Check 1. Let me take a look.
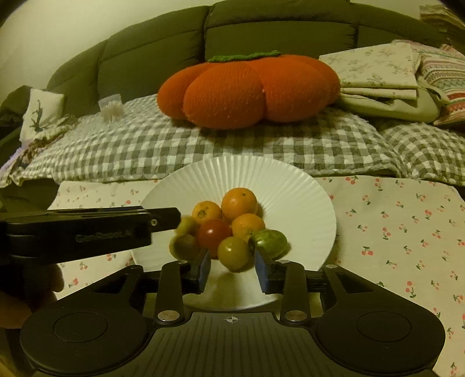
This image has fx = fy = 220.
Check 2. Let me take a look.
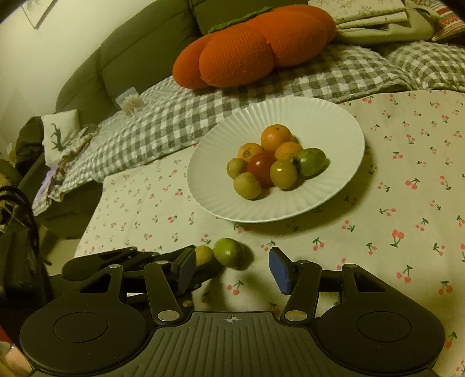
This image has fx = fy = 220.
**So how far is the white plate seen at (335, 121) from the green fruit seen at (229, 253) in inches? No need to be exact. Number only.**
8

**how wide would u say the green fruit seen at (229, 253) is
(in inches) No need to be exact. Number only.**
1

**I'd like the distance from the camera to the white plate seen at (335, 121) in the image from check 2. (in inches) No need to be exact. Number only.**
9

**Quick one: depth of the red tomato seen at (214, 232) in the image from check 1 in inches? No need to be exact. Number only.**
8

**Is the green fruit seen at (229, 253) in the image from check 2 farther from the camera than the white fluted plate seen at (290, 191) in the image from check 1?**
No

